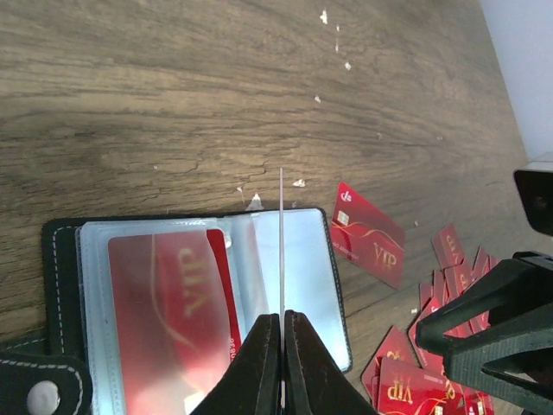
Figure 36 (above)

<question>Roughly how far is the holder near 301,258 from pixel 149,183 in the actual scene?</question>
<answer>about 9.0 cm</answer>
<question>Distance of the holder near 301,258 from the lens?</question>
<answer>about 19.2 cm</answer>
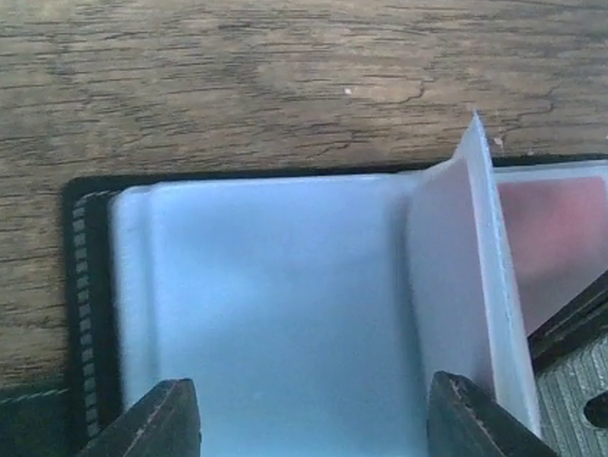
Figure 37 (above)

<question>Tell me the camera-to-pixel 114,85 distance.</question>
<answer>about 12.6 cm</answer>
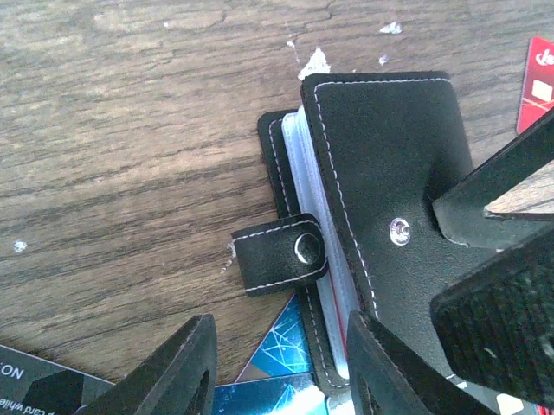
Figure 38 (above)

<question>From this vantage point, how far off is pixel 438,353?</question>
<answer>about 10.4 cm</answer>
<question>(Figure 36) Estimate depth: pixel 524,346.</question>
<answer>about 15.5 cm</answer>
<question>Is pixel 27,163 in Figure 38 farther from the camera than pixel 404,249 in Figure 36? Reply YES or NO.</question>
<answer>NO</answer>
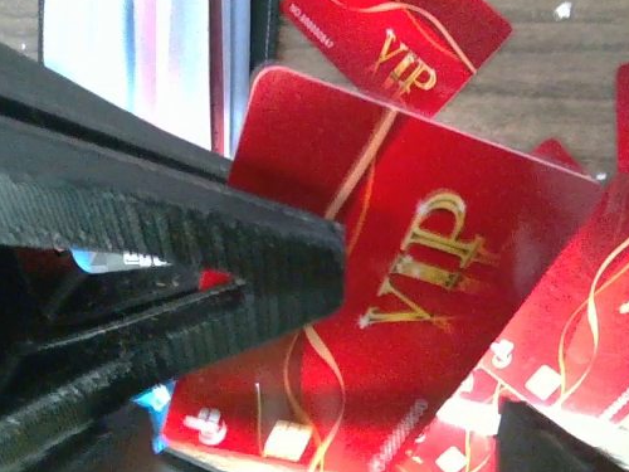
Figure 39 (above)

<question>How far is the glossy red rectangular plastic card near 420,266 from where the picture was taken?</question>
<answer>about 8.1 cm</answer>
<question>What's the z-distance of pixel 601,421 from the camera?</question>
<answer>about 17.1 cm</answer>
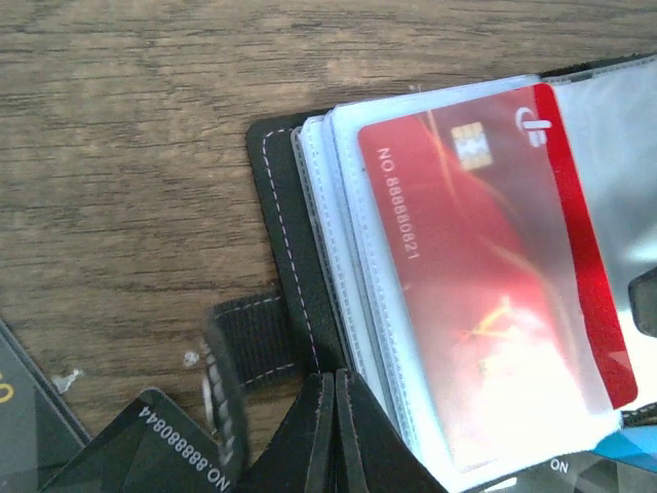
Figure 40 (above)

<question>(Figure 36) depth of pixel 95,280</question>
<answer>about 12.9 cm</answer>
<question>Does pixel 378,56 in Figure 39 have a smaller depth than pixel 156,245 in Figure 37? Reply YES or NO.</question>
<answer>NO</answer>
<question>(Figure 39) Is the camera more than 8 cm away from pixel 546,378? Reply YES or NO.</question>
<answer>YES</answer>
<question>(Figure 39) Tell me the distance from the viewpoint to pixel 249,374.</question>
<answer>about 9.5 cm</answer>
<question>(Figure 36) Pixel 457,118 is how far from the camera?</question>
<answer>about 42.7 cm</answer>
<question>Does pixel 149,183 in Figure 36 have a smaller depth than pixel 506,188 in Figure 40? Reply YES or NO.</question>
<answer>NO</answer>
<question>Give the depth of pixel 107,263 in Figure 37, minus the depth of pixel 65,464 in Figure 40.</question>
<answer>3.5 cm</answer>
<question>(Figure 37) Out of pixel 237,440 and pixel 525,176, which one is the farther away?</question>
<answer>pixel 525,176</answer>
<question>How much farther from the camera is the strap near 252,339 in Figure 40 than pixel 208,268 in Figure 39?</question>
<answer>2.6 cm</answer>
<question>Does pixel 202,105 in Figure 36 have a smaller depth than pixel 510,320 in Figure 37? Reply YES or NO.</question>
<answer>NO</answer>
